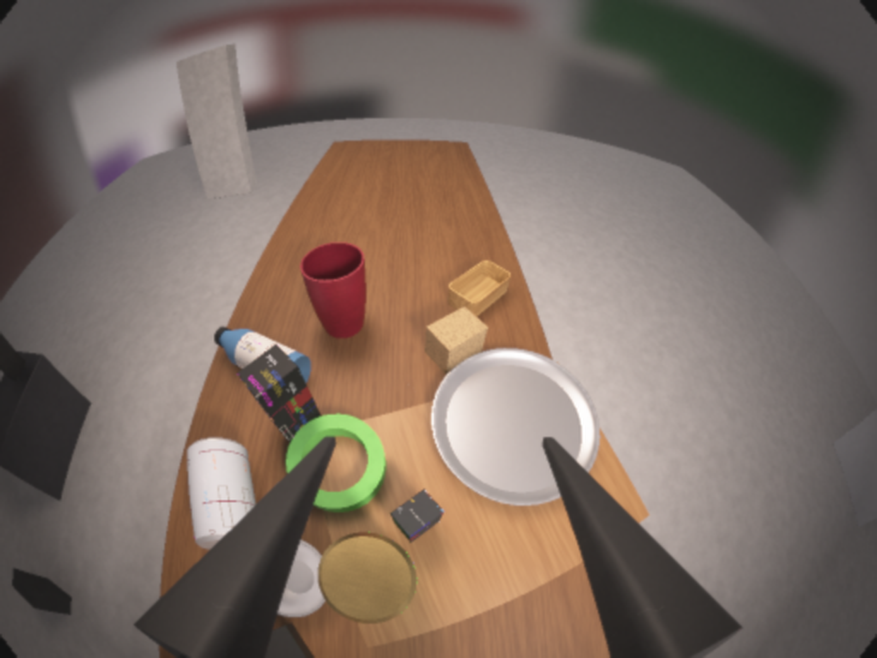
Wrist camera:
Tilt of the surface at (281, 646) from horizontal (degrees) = 0
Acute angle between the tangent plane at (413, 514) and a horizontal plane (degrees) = 0
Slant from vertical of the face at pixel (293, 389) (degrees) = 0
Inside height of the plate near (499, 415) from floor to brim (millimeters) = 14
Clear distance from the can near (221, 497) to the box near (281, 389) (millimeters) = 46
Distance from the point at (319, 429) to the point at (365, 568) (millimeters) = 188
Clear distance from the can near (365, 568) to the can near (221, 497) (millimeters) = 85
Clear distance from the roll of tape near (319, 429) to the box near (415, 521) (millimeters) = 36
